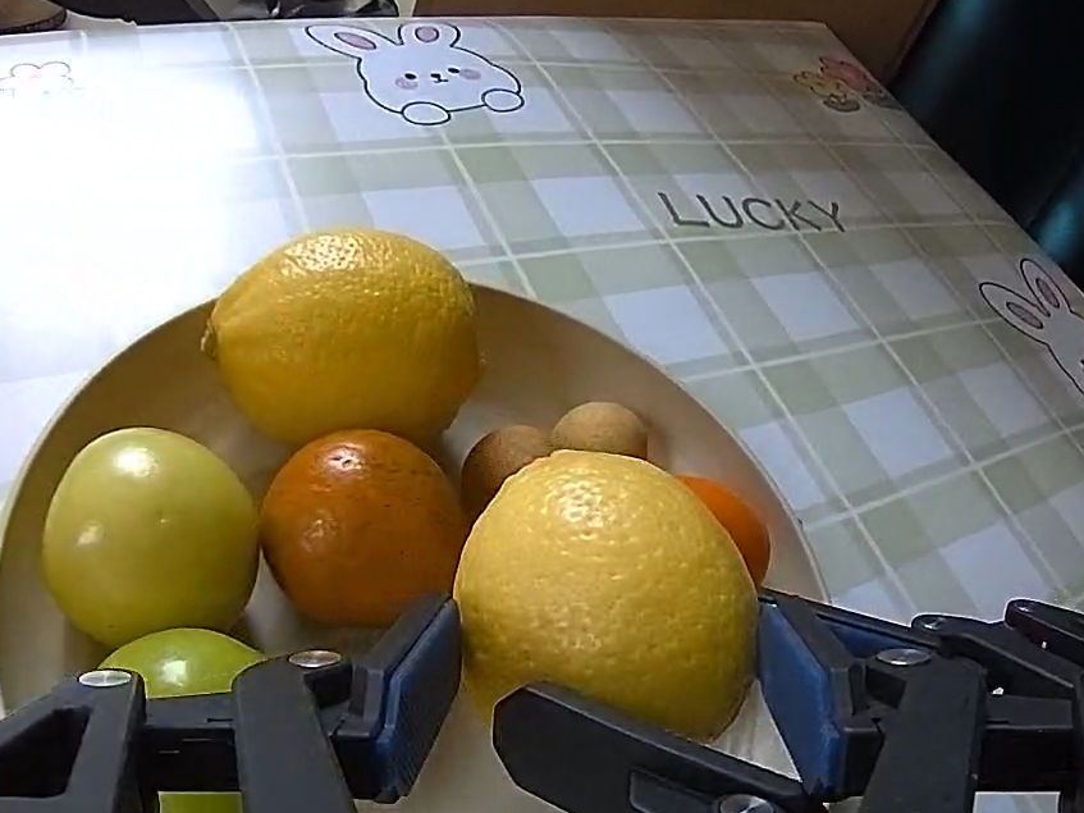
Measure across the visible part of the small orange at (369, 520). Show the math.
Actual span ≈ 4.2 cm
Edge pixels: (271, 571), (449, 480)
Span in pixels = √((449 - 271)² + (571 - 480)²) = 200 px
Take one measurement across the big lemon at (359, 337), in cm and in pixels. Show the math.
Actual span ≈ 6.3 cm
Edge pixels: (205, 335), (476, 340)
Span in pixels = √((476 - 205)² + (340 - 335)²) = 271 px
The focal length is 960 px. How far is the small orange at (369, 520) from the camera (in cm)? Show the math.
Distance from the camera = focal length · actual span / span in pixels = 960 · 4.2 / 200 = 20.2 cm
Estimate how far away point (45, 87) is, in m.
0.293
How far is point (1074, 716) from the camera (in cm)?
8.9
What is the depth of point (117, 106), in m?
0.299
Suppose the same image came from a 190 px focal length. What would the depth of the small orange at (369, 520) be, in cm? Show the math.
Distance from the camera = focal length · actual span / span in pixels = 190 · 4.2 / 200 = 4.0 cm
